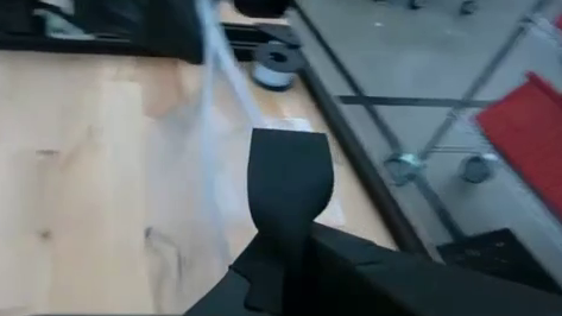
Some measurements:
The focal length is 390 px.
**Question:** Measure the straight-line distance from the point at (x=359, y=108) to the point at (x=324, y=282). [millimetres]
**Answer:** About 1892 millimetres

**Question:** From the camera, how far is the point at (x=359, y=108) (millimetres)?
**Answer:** About 1909 millimetres

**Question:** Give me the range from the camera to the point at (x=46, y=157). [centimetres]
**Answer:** About 35 centimetres

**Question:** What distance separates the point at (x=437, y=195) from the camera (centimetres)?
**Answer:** About 161 centimetres

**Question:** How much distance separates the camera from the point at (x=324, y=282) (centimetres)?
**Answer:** About 7 centimetres

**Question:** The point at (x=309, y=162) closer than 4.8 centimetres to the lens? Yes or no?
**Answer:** No

